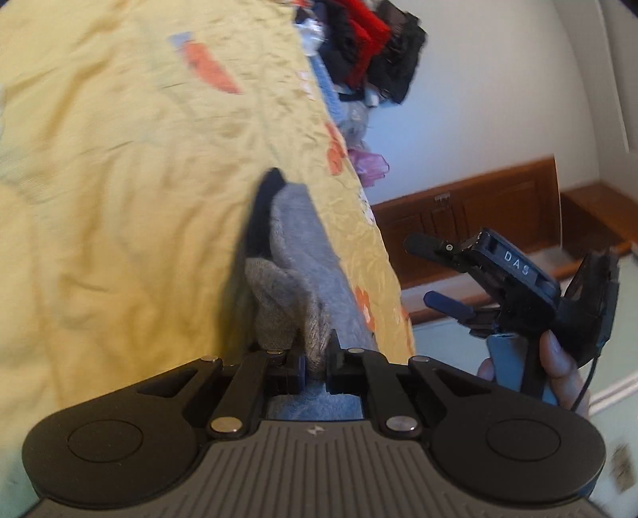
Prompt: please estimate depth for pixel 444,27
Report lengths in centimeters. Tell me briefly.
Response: Around 157.0 cm.

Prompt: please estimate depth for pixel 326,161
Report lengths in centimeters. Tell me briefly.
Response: Around 51.0 cm.

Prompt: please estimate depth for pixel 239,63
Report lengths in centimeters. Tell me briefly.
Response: Around 27.3 cm.

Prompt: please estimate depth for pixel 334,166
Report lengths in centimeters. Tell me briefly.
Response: Around 54.9 cm.

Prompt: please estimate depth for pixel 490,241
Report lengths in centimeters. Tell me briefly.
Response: Around 16.2 cm.

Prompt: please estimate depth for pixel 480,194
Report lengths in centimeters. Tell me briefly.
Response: Around 220.7 cm.

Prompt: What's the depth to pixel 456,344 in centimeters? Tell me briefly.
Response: It's about 138.1 cm away.

